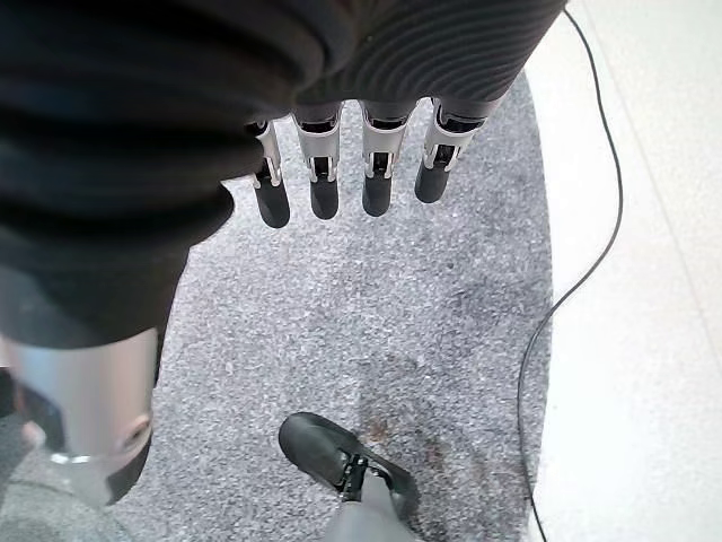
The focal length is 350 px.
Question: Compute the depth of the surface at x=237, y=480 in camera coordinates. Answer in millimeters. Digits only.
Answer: 488

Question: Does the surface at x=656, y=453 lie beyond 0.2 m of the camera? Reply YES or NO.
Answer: YES.

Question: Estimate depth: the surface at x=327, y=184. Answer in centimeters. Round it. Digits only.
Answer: 16

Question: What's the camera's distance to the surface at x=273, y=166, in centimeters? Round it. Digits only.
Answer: 14

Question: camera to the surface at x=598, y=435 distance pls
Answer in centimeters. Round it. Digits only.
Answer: 50

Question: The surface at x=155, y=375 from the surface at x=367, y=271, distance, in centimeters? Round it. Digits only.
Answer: 51

